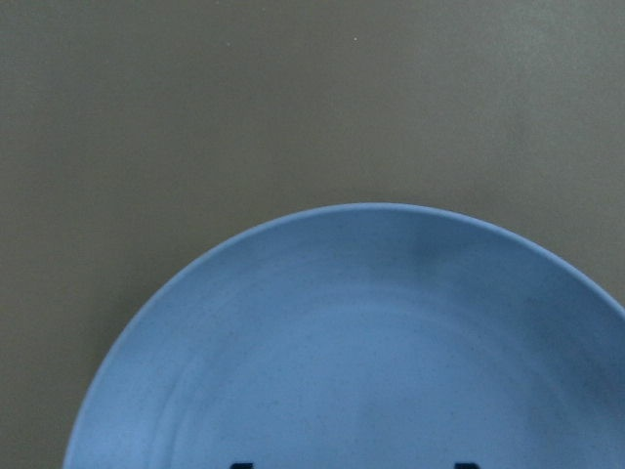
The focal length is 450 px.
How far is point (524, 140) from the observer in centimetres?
19.2

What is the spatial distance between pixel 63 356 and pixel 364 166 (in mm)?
156

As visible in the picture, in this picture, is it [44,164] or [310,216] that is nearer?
[310,216]

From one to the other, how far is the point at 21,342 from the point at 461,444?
0.629ft

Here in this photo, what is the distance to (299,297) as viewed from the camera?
183 mm

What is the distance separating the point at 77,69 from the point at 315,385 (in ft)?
0.62

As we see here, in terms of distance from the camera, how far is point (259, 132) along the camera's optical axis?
0.21m

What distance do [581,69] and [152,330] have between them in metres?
0.21

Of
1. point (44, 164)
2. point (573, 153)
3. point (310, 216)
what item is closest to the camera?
point (310, 216)

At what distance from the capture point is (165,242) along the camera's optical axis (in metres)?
0.20

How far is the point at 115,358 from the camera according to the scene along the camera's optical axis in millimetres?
166

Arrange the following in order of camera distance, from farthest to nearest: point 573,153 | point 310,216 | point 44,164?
point 44,164 → point 573,153 → point 310,216

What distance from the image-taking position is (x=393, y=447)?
17.6 centimetres

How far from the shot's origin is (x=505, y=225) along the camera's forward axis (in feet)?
0.61

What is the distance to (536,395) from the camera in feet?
0.56

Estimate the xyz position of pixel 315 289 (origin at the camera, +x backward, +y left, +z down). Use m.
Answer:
(-0.183, -0.001, 0.023)

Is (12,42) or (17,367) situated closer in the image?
(17,367)

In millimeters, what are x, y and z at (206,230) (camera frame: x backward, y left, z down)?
(-201, 48, -1)

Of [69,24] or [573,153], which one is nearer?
[573,153]

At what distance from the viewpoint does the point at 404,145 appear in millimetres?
198

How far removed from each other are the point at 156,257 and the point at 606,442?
0.19 meters

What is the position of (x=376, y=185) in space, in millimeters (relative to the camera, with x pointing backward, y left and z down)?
(-196, -27, -21)

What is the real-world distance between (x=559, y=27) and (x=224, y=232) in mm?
174
